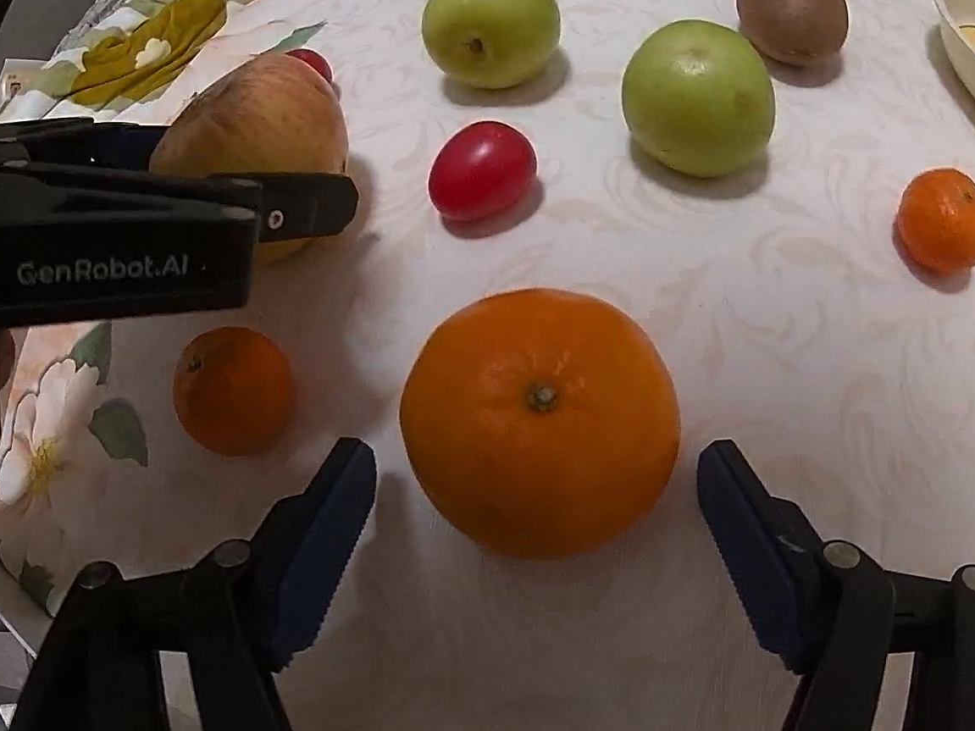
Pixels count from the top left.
Q: Can you tell whether the large orange located at 540,420 is broader than 9 cm? Return JSON.
A: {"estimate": false}
Q: The kiwi located at 791,12 and the large orange located at 540,420: which one is nearer to the camera? Return JSON.
A: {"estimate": "large orange"}
